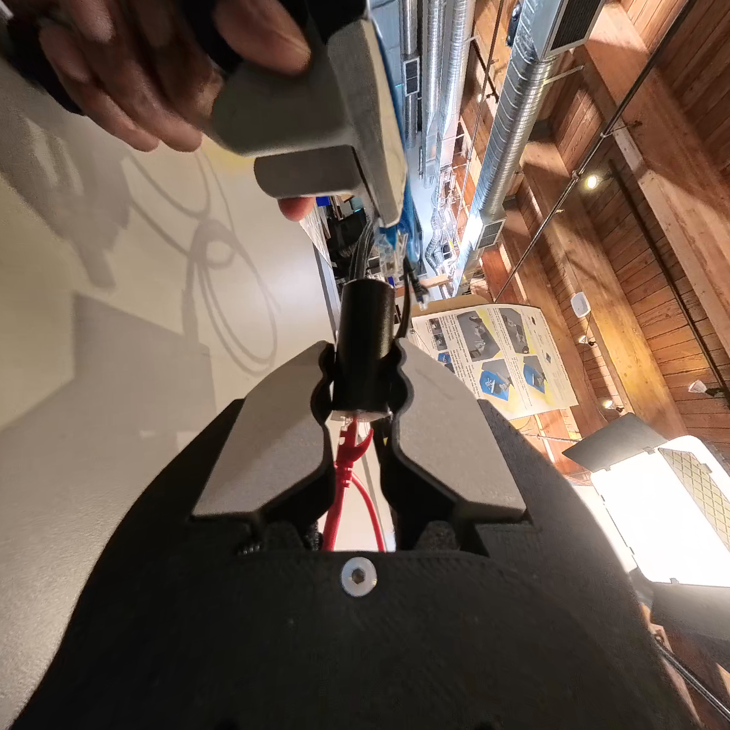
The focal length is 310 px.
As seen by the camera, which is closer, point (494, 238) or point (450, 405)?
point (450, 405)

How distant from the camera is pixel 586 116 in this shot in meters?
3.12

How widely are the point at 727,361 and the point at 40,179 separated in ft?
12.38

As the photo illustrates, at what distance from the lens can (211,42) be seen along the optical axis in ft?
0.32

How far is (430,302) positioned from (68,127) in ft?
2.25

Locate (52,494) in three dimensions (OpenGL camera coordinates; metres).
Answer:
(-0.098, -0.040, -0.096)

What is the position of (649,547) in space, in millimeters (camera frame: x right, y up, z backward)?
(548, -351, -589)

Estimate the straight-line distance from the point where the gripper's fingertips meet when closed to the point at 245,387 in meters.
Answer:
0.12

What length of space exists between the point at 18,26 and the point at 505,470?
0.22 meters

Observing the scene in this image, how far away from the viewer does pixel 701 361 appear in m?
2.63

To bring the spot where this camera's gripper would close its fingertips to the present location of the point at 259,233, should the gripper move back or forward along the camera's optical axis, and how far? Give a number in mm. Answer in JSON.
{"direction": "forward", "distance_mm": 207}

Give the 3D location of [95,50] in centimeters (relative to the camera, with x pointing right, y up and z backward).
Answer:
(-9.6, 11.2, -10.9)

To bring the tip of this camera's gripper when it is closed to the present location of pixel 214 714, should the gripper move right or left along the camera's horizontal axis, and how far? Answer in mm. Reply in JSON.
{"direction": "left", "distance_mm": 17}

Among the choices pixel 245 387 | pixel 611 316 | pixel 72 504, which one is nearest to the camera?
pixel 72 504

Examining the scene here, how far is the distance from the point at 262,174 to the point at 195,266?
95 mm

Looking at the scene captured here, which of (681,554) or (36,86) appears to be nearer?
(36,86)

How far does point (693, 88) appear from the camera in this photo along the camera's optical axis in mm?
2147

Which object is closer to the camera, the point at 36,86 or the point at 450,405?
the point at 450,405

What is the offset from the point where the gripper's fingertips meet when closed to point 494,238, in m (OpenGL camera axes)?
(1.963, 1.902, -4.498)

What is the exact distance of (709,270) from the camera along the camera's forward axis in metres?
2.02

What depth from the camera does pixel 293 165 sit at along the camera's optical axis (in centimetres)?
14.3

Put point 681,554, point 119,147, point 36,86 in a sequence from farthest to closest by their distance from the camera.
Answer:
point 681,554 → point 119,147 → point 36,86

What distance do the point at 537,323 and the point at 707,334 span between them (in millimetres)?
2886

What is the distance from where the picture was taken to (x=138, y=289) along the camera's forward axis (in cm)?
15.2

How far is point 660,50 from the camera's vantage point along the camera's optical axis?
1.76 m

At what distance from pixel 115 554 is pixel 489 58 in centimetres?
545.1

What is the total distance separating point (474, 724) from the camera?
3.7 cm
